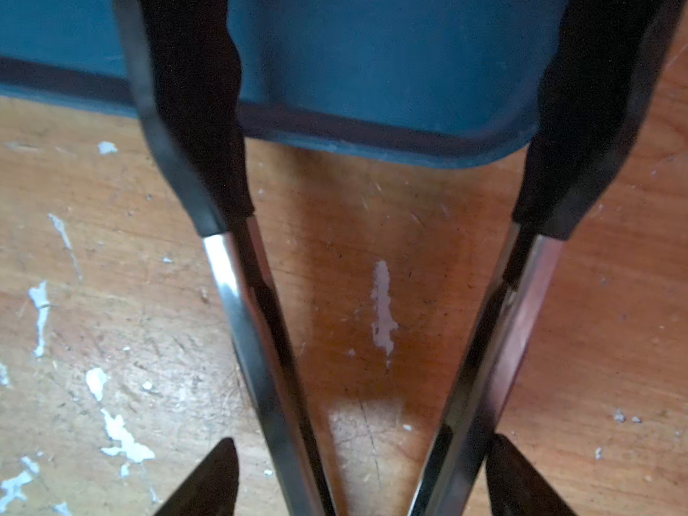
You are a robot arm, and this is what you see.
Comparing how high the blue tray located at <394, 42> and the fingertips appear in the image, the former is higher.
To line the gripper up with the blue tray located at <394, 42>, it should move 0 inches to the right and 4 inches up.
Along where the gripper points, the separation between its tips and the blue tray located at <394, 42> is 2 inches.
